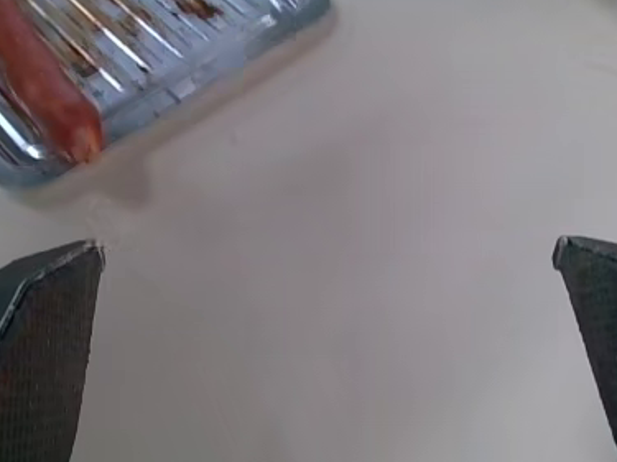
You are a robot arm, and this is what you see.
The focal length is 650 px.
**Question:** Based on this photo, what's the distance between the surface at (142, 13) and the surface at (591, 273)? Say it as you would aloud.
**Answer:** One hundred ninety-nine millimetres.

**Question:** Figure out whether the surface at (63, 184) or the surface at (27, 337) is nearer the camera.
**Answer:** The surface at (27, 337).

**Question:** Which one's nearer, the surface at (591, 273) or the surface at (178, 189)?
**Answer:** The surface at (591, 273).

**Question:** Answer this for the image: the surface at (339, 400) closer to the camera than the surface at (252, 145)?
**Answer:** Yep.

